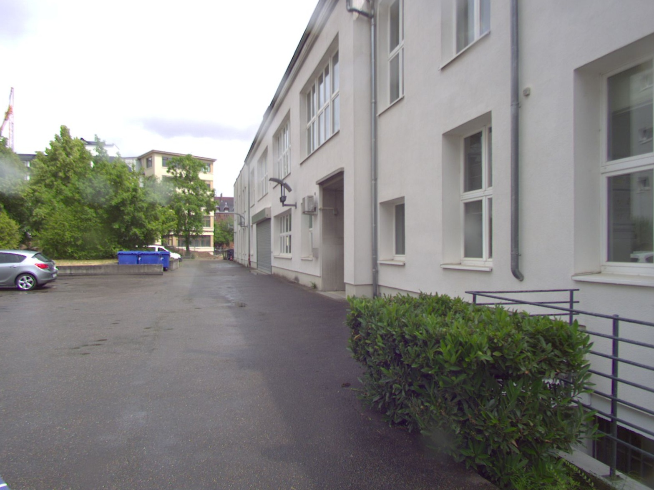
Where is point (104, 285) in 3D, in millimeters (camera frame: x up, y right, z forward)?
(-1704, -9591, 17223)

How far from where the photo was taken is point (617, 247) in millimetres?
5301

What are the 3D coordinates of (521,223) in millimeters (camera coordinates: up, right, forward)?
(287, 2646, 5939)

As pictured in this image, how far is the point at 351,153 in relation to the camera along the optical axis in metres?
10.8

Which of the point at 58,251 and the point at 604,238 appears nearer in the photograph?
the point at 604,238

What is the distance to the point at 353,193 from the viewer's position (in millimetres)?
10619

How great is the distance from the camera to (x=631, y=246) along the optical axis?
565 centimetres

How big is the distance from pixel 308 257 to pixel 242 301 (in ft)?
15.8

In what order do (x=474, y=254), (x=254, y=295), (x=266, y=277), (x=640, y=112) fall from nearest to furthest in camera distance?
(x=640, y=112)
(x=474, y=254)
(x=254, y=295)
(x=266, y=277)

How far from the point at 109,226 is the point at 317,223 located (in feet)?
73.3

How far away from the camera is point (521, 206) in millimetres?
5969

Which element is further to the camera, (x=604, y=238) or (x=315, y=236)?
(x=315, y=236)

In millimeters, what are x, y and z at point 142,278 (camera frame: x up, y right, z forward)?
(-1651, -9317, 20403)

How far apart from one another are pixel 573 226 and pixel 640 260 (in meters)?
0.74

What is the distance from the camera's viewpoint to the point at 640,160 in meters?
4.92

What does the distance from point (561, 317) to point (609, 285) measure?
2.63 ft

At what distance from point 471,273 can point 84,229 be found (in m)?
27.3

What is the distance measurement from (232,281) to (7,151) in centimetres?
3606

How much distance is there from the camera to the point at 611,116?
17.2 feet

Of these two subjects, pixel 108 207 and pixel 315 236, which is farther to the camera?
pixel 108 207

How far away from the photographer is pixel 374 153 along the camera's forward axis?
10562 mm

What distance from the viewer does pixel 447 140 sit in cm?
790

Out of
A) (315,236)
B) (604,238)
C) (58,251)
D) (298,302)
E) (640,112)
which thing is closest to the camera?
(604,238)
